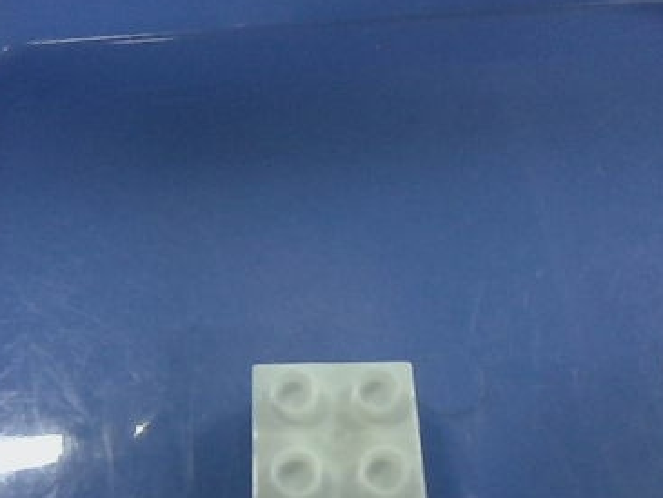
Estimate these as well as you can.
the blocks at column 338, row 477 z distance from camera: 153mm.
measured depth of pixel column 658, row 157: 227mm.
